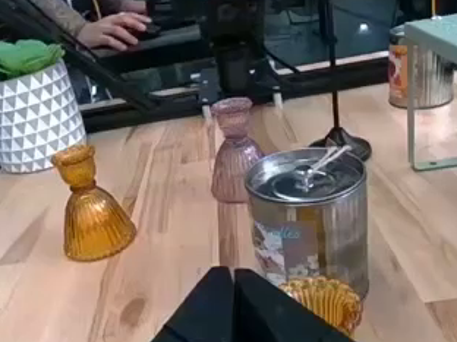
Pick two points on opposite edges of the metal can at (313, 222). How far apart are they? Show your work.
Physical size ≈ 7.0 cm
Endpoints: (252, 224), (366, 222)
Size in pixels = √((366 − 252)² + (224 − 222)²) = 114 px
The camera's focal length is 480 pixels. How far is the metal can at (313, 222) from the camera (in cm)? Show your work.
Depth = focal length × physical size ÷ size in pixels = 480 × 7.0 ÷ 114 = 29.5 cm
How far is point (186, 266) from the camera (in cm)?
39.8
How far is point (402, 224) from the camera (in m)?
0.396
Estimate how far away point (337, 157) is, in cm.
29.8
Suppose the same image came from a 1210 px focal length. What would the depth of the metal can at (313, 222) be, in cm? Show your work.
Depth = focal length × physical size ÷ size in pixels = 1210 × 7.0 ÷ 114 = 74.3 cm
